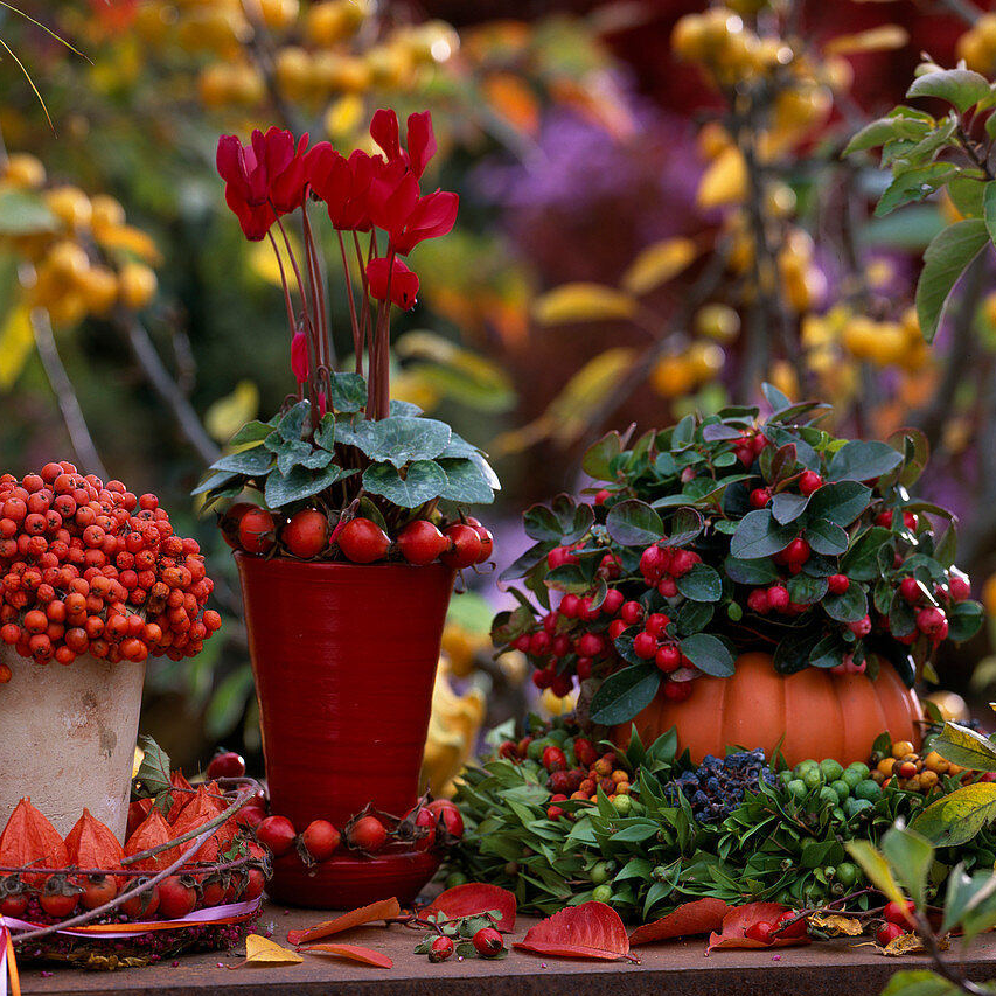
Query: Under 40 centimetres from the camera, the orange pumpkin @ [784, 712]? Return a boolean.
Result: false
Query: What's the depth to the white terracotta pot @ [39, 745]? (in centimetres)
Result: Approximately 89.1 centimetres.
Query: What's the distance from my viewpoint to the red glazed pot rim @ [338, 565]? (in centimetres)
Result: 93.7 centimetres from the camera.
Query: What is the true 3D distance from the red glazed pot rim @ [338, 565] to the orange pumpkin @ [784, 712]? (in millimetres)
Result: About 256 millimetres, straight-line.
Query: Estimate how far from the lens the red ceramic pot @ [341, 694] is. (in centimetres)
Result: It's roughly 95.5 centimetres from the lens.
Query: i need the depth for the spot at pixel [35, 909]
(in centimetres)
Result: It's about 85.4 centimetres away.
